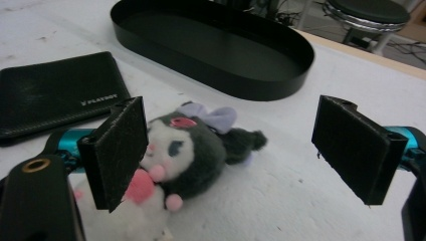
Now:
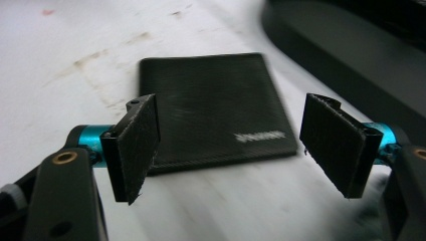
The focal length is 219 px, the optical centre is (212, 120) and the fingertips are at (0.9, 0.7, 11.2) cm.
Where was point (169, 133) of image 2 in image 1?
[23, 111]
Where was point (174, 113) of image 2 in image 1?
[28, 98]
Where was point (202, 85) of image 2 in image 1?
[55, 78]
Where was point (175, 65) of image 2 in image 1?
[33, 69]
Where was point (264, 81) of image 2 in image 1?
[109, 68]
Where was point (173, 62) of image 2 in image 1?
[31, 68]
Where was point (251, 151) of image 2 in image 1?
[91, 109]
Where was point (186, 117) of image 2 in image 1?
[39, 99]
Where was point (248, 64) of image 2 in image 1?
[96, 60]
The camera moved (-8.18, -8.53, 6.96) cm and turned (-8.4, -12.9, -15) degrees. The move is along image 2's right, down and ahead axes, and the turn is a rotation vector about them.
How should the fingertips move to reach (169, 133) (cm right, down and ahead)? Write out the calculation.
Same point in image 1: (23, 111)
Lens distortion: small
With the camera's turn undone = (23, 111) rotated by (8.4, 12.9, 15) degrees = (103, 45)
Disparity in y = 45 - 133 = -88 px
Pixels from centre = 45 - 120 = -75 px
Depth = (focal length * move down - pixels from centre * move ahead) / disparity = (219 * (-8.53) - (-75) * 6.96) / (-88) = (-1868.07 - (-522)) / (-88) = -1346.07 / (-88) = 15.3 cm
Right of the camera = (x - centre x) * depth / focal length = (169 - 212) * 15.3 / 219 = -3.0 cm
Down from the camera = (y - centre y) * depth / focal length = (133 - 120) * 15.3 / 219 = 0.9 cm
From the fingertips = (right, down, depth) - fingertips = (-3.0, 0.9, 15.3) - (0.9, 0.7, 11.2) = (-3.9, 0.2, 4.1) cm
Is that point where the fingertips would close? no
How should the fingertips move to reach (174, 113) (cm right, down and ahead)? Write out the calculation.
Same point in image 1: (28, 98)
Lens distortion: small
With the camera's turn undone = (28, 98) rotated by (8.4, 12.9, 15) degrees = (108, 34)
Disparity in y = 34 - 113 = -79 px
Pixels from centre = 34 - 120 = -86 px
Depth = (focal length * move down - pixels from centre * move ahead) / disparity = (219 * (-8.53) - (-86) * 6.96) / (-79) = (-1868.07 - (-598.56)) / (-79) = -1269.51 / (-79) = 16.1 cm
Right of the camera = (x - centre x) * depth / focal length = (174 - 212) * 16.1 / 219 = -2.8 cm
Down from the camera = (y - centre y) * depth / focal length = (113 - 120) * 16.1 / 219 = -0.5 cm
From the fingertips = (right, down, depth) - fingertips = (-2.8, -0.5, 16.1) - (0.9, 0.7, 11.2) = (-3.7, -1.2, 4.9) cm
Is that point where the fingertips would close? no
